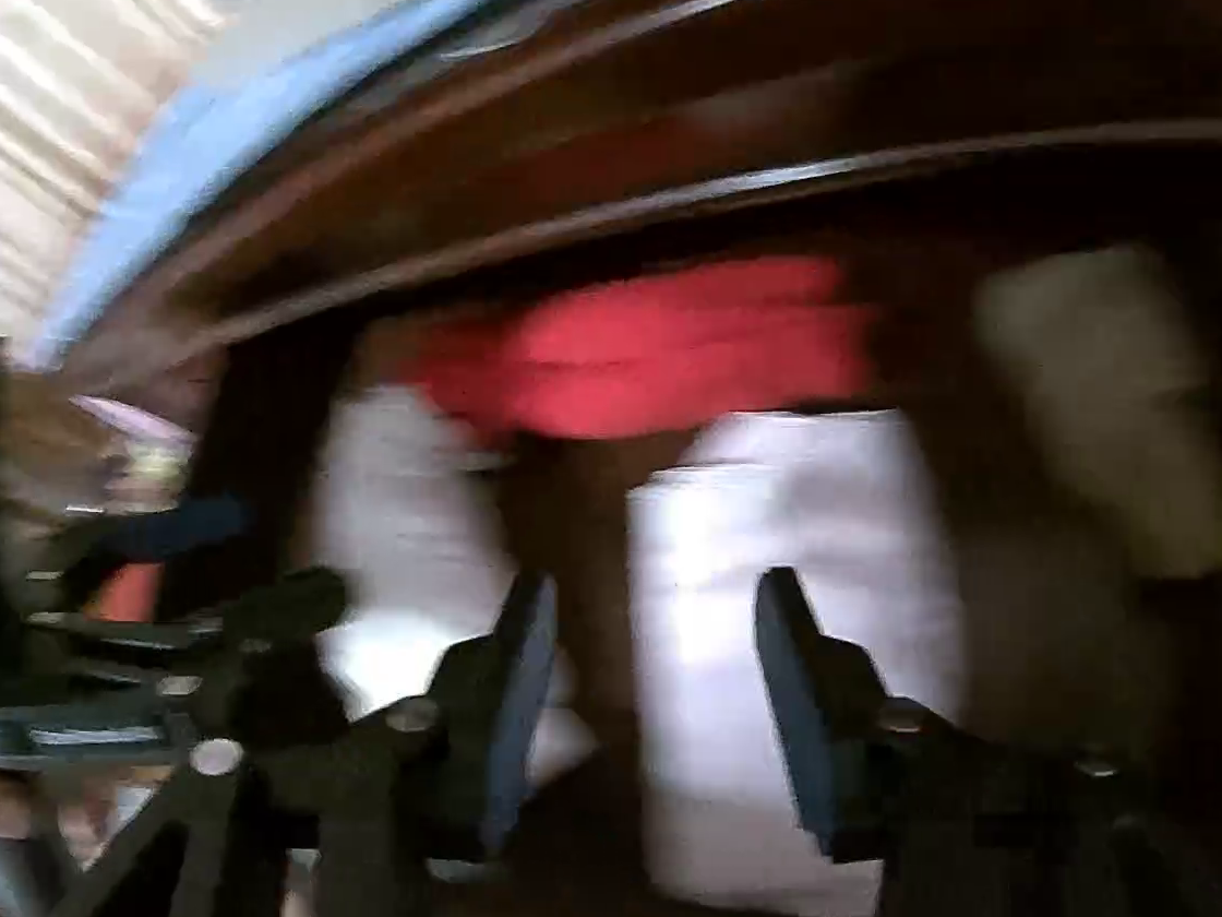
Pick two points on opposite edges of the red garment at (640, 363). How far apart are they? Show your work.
Real size ≈ 4.8 cm
Opposite edges: (625, 282), (653, 431)
Size in pixels = √((653 − 625)² + (431 − 282)²) = 152 px
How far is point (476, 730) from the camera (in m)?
0.077
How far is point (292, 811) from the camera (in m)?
0.060
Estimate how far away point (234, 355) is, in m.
0.279
